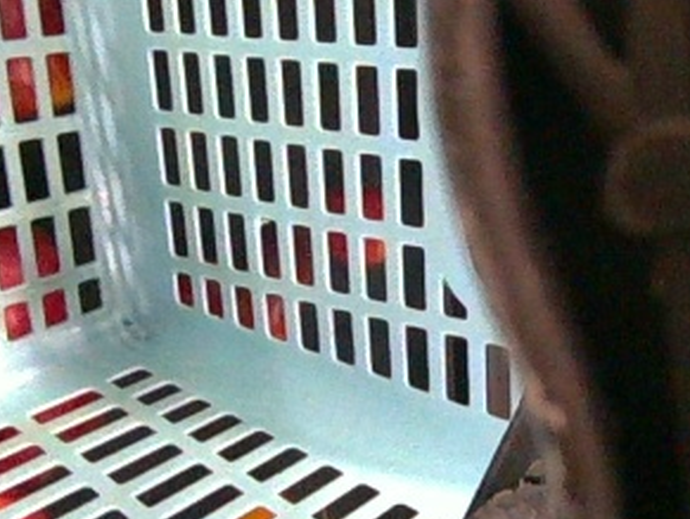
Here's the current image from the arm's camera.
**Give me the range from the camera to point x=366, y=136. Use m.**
It's about 0.294 meters away.

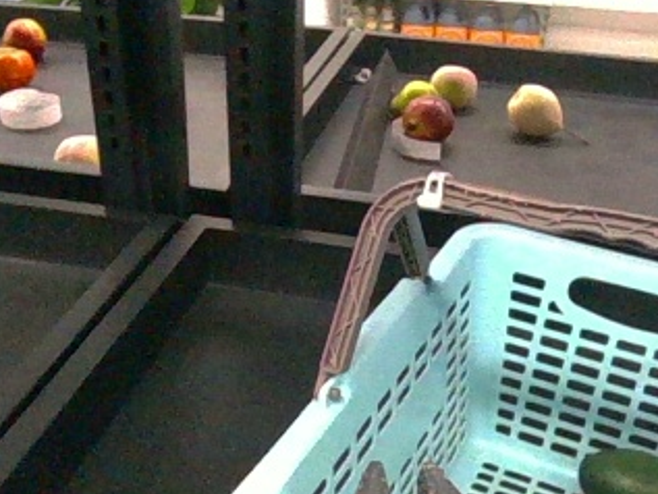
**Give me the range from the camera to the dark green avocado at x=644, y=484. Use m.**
It's about 0.581 meters away.

